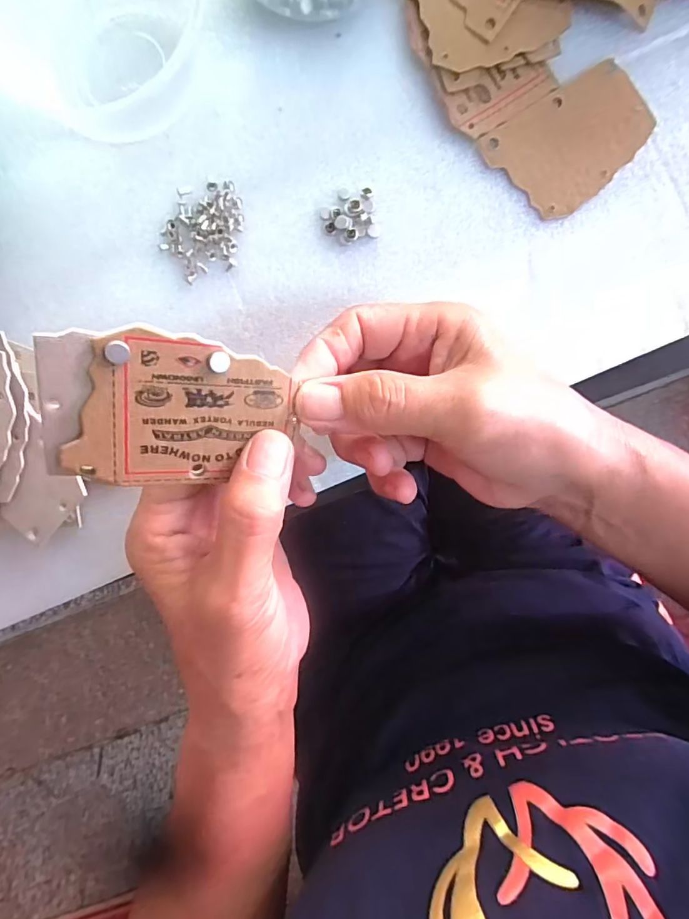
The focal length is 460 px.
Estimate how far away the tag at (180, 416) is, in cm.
15.8
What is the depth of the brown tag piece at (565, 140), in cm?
23.5
